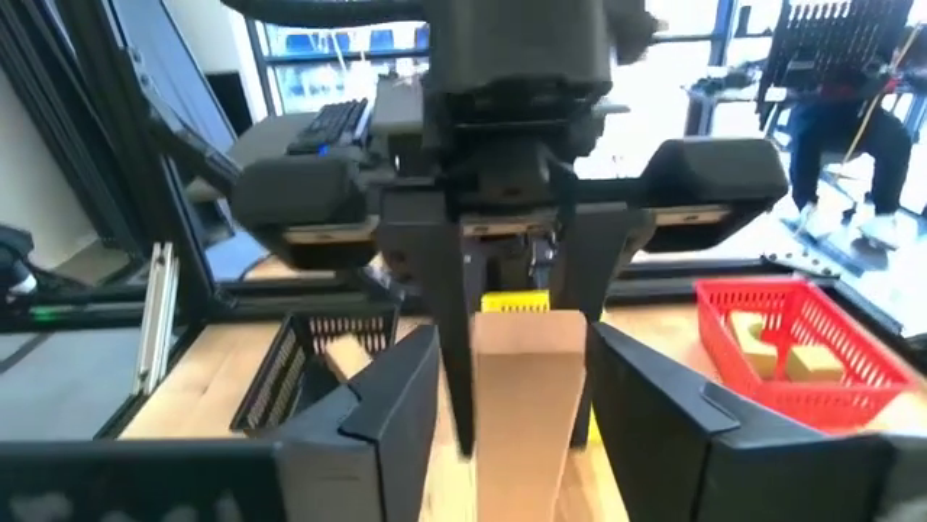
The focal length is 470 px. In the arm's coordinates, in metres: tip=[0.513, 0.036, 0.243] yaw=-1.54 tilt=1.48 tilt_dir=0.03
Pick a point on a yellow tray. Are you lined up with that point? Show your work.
Yellow tray: at (536, 299)
Where the gripper would land, going straight down: (518, 361)
Offset right in the image ≈ 0.047 m
Offset up in the image ≈ 0.337 m
Image right, in the arm's axes = (cos(yaw), sin(yaw)) = (cos(-1.54), sin(-1.54)) = (0.031, -1.000)
Image up, in the arm's axes = (-sin(yaw), cos(yaw)) = (1.000, 0.031)
Move = offset right × image right + offset up × image up = 0.047 × (0.031, -1.000) + 0.337 × (1.000, 0.031) = (0.338, -0.037) m
Goal = tip + move = (0.513, 0.036) + (0.338, -0.037) = (0.851, -0.001) m
Distance to move = √(0.338² + (-0.037)²) = 0.340 m
Lined up (within 0.02 m)? 0.340 ≥ 0.02, so no
